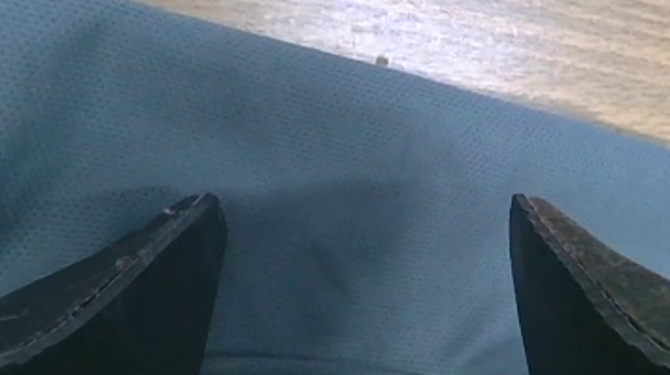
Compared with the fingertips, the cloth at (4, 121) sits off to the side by 66 millimeters to the left.
